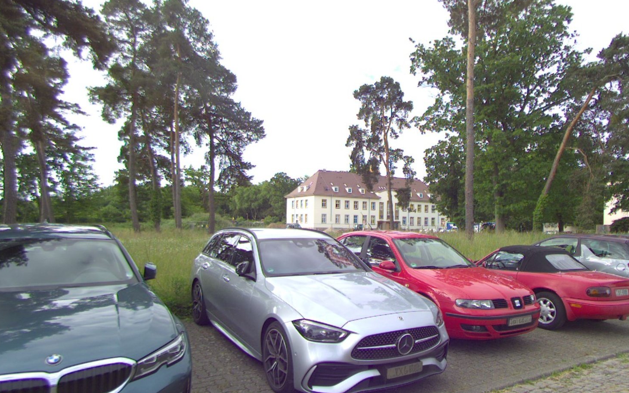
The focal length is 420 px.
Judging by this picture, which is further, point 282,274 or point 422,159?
point 422,159

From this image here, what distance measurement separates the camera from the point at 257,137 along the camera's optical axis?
49290 millimetres

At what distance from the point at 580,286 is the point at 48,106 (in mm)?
11479

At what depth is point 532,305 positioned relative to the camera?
17.5 ft

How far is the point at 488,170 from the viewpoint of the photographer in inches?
1995

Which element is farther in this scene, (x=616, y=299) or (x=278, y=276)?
(x=616, y=299)

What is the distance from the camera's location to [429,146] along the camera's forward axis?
3014 inches

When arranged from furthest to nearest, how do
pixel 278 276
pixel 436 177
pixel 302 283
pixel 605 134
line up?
pixel 436 177 → pixel 605 134 → pixel 278 276 → pixel 302 283

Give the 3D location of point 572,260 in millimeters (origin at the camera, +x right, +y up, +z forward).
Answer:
(4654, -1096, 7341)

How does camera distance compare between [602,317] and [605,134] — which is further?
[605,134]

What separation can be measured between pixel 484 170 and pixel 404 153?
12.0m

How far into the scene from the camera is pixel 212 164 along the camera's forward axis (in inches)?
1893

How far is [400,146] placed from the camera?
59129mm

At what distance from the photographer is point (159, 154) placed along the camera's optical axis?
172 feet

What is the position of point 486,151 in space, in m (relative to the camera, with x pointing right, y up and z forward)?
(17.95, 4.50, 43.69)

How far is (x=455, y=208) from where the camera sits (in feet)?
235

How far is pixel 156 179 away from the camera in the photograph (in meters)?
54.1

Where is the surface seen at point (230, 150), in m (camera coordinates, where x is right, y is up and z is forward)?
(-9.63, 5.06, 49.67)

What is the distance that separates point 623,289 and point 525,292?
6.59 ft

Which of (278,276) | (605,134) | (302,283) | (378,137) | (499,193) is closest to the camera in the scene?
(302,283)

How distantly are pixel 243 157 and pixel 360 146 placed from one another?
59.3 ft

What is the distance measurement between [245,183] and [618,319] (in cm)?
4470

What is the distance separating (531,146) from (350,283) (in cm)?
4662
